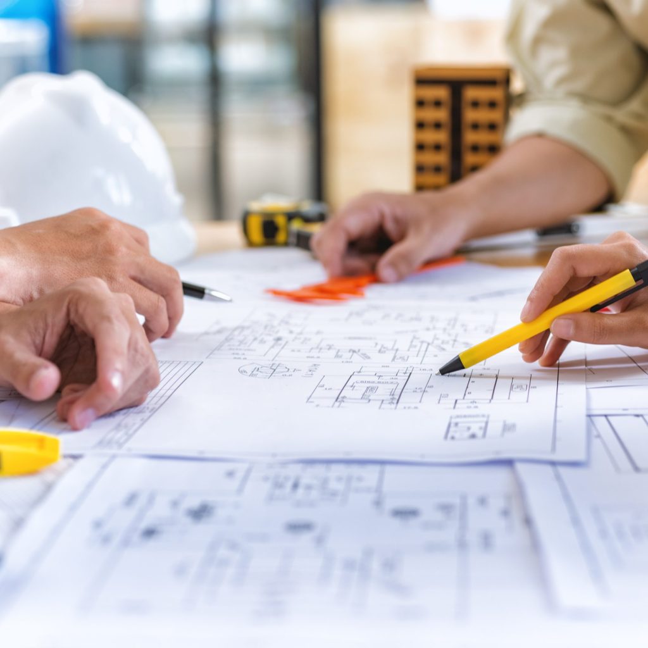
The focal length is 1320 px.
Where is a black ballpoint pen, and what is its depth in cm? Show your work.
Pixel: (204, 293)
Opposite edges: (182, 288), (231, 299)
Span in the image = √((231 − 182)² + (299 − 288)²) = 50 px
True span ≈ 3.6 cm
Distance = focal length × true span / span in the image = 1320 × 3.6 / 50 = 95.0 cm
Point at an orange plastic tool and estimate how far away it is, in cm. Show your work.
Pixel: (349, 286)
Opposite edges: (267, 292), (464, 261)
Span in the image = √((464 − 267)² + (292 − 261)²) = 199 px
True span ≈ 15.2 cm
Distance = focal length × true span / span in the image = 1320 × 15.2 / 199 = 100.8 cm
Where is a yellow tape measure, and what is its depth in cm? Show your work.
Pixel: (278, 219)
Opposite edges: (243, 228), (326, 207)
Span in the image = √((326 − 243)² + (228 − 207)²) = 86 px
True span ≈ 8.0 cm
Distance = focal length × true span / span in the image = 1320 × 8.0 / 86 = 122.8 cm
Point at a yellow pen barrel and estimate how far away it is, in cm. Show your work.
Pixel: (548, 318)
Opposite edges: (461, 362), (632, 276)
Span in the image = √((632 − 461)² + (362 − 276)²) = 191 px
True span ≈ 11.5 cm
Distance = focal length × true span / span in the image = 1320 × 11.5 / 191 = 79.5 cm
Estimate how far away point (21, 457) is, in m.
0.68
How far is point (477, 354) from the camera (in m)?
0.79
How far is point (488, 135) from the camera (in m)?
1.31
